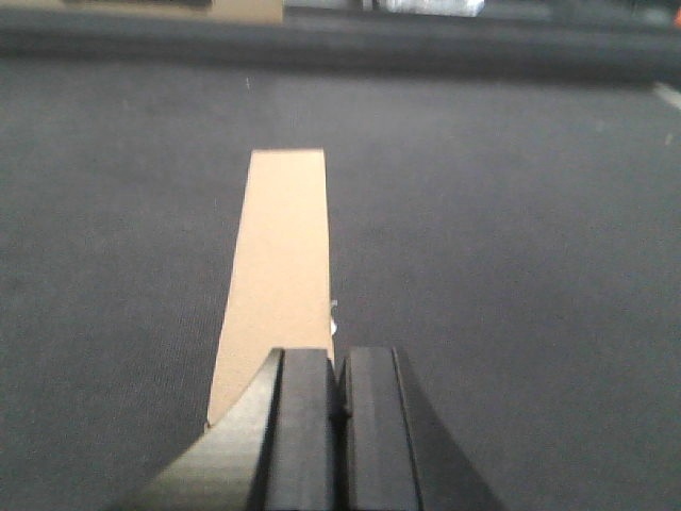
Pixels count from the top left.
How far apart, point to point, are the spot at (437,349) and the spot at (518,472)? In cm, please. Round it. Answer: roughly 11 cm
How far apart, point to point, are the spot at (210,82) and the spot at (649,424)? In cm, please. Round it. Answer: roughly 71 cm
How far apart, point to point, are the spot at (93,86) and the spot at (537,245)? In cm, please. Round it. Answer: roughly 65 cm
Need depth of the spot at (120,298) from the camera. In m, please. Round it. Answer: Close to 0.45 m.
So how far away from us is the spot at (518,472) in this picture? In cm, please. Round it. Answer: It's about 36 cm away.
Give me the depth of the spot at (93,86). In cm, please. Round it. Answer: Around 77 cm.
